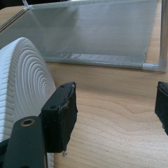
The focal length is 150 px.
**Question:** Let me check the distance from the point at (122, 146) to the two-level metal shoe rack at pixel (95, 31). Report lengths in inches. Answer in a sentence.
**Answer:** As the crow flies, the point at (122, 146) to the two-level metal shoe rack at pixel (95, 31) is 10 in.

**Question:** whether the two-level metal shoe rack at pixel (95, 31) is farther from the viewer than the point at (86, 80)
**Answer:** yes

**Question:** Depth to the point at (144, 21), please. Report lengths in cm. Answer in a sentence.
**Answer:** The camera is separated from the point at (144, 21) by 31 cm.

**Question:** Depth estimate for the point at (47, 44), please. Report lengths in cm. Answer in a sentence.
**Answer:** The point at (47, 44) lies at roughly 36 cm from the camera.

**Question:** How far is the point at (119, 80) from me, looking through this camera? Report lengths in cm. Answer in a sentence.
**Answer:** The z-distance from the camera to the point at (119, 80) is 23 cm.

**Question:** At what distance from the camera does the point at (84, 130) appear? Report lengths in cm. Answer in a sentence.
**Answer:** The point at (84, 130) is at a depth of 20 cm.

